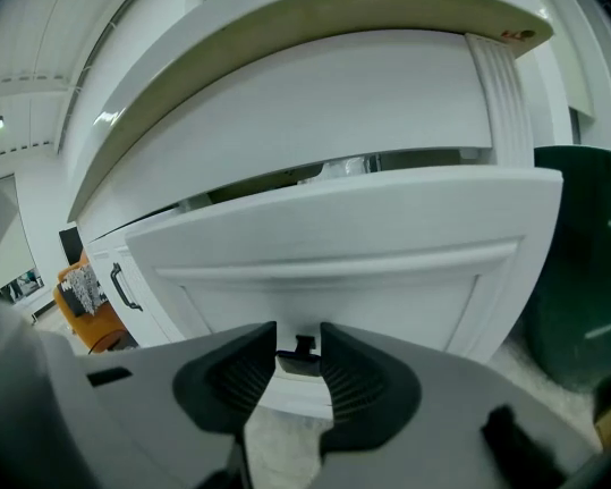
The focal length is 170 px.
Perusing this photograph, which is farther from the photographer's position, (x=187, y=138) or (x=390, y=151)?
(x=187, y=138)

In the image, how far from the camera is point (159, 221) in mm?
155

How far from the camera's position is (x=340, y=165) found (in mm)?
109

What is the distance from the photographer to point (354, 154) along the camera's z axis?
0.10m

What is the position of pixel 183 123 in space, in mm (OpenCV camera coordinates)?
(-106, -106, 109)

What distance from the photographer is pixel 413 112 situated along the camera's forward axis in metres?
0.08

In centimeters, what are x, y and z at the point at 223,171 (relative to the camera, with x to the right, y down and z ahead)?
(-6.4, -5.7, 12.0)

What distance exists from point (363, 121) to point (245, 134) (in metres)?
0.08

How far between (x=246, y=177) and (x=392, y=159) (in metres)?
0.10

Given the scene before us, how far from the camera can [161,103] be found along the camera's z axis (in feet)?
0.31

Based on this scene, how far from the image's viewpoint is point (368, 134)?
0.09 meters

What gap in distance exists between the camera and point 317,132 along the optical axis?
96 mm

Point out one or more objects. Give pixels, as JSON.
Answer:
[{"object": "small dark drawer handle", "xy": [297, 350]}]

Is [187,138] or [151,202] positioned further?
[151,202]

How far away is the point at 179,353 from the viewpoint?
54 mm

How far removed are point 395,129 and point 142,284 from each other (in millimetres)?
414

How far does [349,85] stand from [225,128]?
9.2 cm

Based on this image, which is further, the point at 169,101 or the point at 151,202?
the point at 151,202
